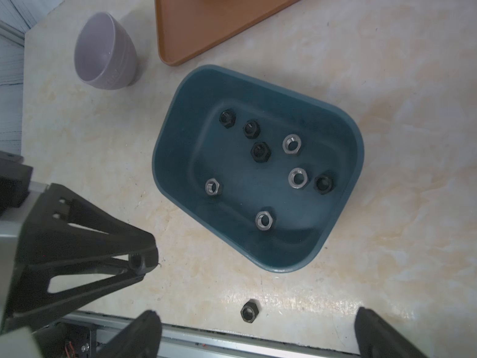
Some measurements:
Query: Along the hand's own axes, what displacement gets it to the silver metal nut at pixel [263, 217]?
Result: 0.004 metres to the right / 0.062 metres down / 0.173 metres forward.
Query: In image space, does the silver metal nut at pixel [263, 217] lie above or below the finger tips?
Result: Above.
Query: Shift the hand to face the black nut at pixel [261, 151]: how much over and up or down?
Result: 0.001 metres to the right / 0.013 metres up.
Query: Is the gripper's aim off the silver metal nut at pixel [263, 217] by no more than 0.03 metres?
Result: Nope.
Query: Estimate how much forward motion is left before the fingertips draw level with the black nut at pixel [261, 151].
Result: Roughly 0.210 metres.
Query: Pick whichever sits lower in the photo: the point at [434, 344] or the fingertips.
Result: The point at [434, 344].
